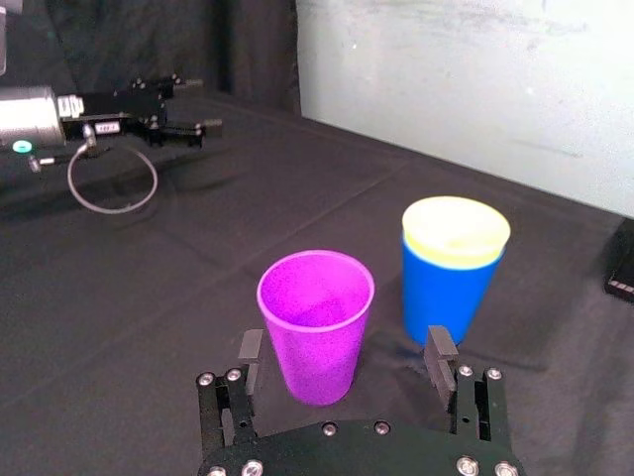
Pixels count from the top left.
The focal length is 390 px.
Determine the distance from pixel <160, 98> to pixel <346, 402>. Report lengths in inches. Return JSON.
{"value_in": 14}

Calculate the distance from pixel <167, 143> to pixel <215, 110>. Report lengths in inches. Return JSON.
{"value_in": 15}

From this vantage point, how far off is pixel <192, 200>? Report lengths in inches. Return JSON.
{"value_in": 18}

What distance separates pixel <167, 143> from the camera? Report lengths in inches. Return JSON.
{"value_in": 16}

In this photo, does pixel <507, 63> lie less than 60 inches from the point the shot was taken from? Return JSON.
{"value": true}

